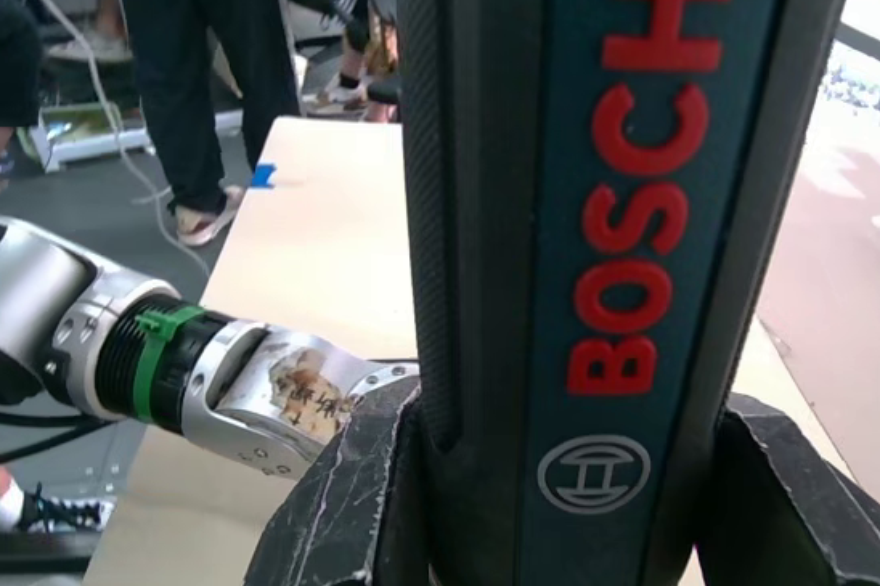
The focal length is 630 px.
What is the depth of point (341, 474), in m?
0.064
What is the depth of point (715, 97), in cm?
5.2
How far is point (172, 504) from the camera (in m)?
0.306
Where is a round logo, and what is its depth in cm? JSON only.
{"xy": [593, 474], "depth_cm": 6.5}
